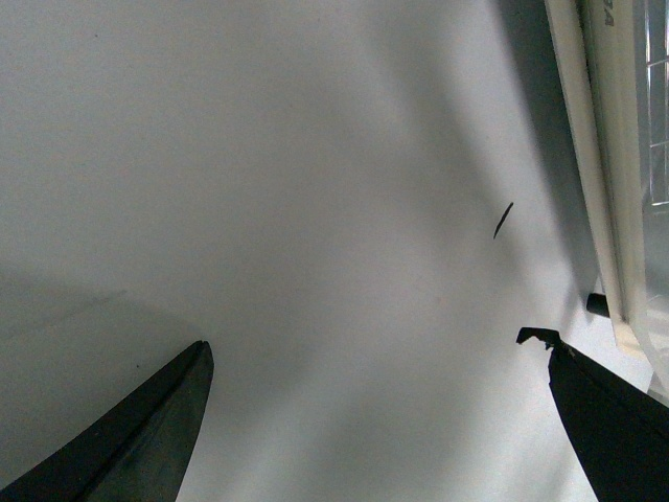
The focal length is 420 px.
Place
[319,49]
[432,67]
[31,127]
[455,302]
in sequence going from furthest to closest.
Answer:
[455,302] > [432,67] > [319,49] > [31,127]

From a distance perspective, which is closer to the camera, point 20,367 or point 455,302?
point 20,367

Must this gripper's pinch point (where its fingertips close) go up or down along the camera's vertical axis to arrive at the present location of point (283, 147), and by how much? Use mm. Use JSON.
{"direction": "up", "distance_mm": 48}

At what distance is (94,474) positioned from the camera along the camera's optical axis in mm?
62

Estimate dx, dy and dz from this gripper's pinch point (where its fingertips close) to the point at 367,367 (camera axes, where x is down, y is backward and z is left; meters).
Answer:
(0.016, -0.040, -0.002)

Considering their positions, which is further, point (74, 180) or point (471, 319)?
point (471, 319)

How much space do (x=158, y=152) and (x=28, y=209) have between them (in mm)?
25

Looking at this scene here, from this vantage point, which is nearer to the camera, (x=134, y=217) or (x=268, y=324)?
(x=134, y=217)

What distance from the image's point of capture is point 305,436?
126 mm

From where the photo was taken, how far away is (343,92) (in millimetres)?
113

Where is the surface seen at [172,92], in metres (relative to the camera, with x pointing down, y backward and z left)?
(-0.033, -0.083, 0.032)

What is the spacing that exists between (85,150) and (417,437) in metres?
0.159

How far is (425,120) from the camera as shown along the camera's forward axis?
0.455 ft

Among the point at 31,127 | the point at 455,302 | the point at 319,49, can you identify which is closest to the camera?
the point at 31,127

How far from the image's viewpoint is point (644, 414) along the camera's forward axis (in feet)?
0.240

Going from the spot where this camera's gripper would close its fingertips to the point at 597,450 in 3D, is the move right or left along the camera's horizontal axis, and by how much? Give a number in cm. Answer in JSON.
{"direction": "right", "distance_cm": 4.4}

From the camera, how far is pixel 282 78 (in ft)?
0.327

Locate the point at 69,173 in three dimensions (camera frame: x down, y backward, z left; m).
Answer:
(-0.015, -0.074, 0.047)

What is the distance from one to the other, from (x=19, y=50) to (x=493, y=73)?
15.2 cm

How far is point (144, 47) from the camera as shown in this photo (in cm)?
7.8

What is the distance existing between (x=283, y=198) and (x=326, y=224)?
16mm

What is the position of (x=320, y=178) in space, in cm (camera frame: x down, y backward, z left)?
(-2.1, -11.3, 0.4)

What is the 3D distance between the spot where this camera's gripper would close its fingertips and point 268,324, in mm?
28

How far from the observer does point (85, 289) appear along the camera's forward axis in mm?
79

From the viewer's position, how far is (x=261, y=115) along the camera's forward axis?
3.85 inches

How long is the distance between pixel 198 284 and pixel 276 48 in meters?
0.058

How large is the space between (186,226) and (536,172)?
6.95 inches
